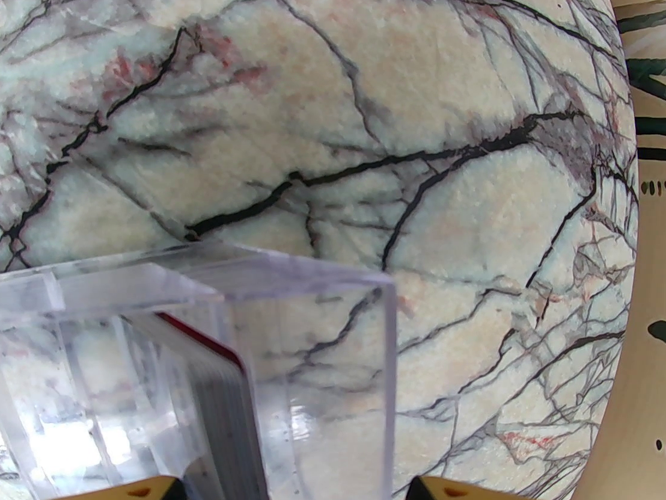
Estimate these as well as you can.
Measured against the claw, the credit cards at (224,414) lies left.
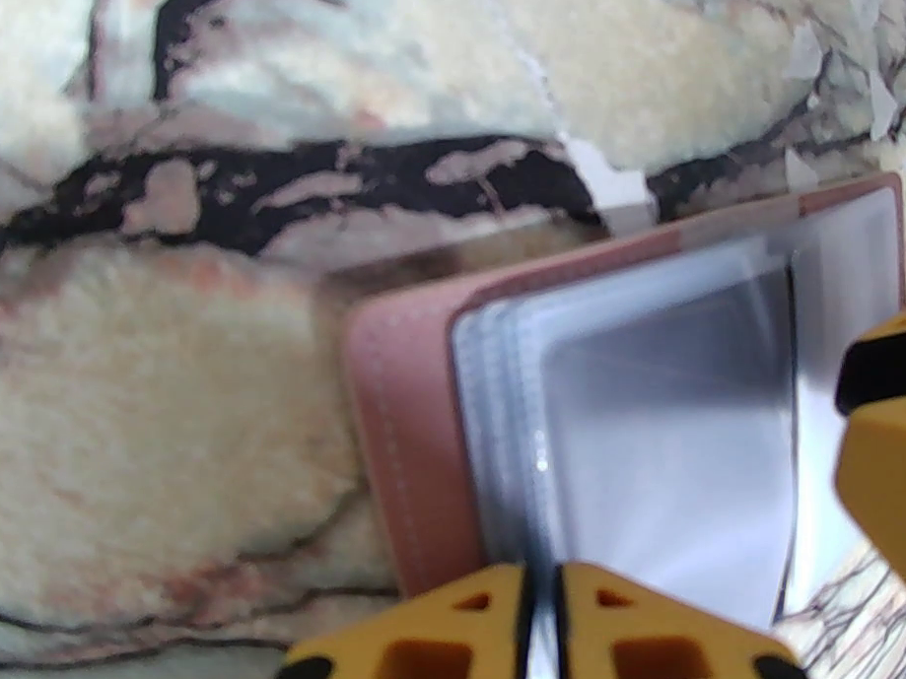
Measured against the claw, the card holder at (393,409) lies left.
